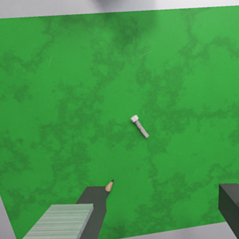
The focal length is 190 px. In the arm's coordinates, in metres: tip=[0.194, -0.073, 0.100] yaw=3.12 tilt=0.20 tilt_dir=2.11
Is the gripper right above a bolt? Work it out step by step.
Bolt: at (139, 125)
Where the gripper would land: (145, 136)
Gap right in the picture ~ -0.007 m
Gap up in the picture ~ 0.017 m
Picture right, in the arm's axes = (cos(yaw), sin(yaw)) = (cos(3.12), sin(3.12)) = (-1.000, 0.022)
Picture up, in the arm's axes = (-sin(yaw), cos(yaw)) = (-0.022, -1.000)
Move = gap right * picture right + gap up * picture up = -0.007 * (-1.000, 0.022) + 0.017 * (-0.022, -1.000) = (0.007, -0.017) m
Target = tip + move = (0.194, -0.073) + (0.007, -0.017) = (0.201, -0.090) m
Distance to move = sqrt(0.007**2 + (-0.017)**2) = 0.018 m
Lined up (within 0.02 m)? 0.018 < 0.02, so yes
